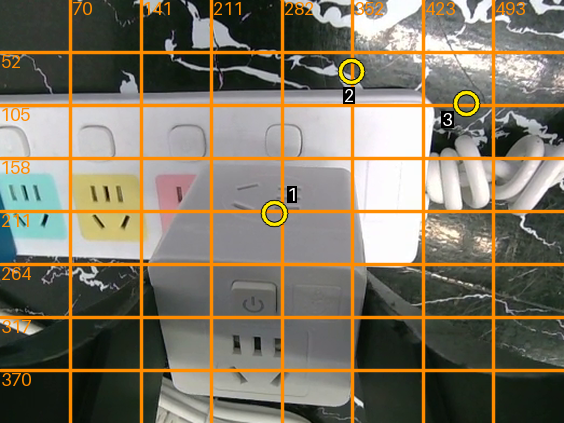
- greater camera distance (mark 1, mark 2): Mark 2.
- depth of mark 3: 19.6 cm.
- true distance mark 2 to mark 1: 9.8 cm.
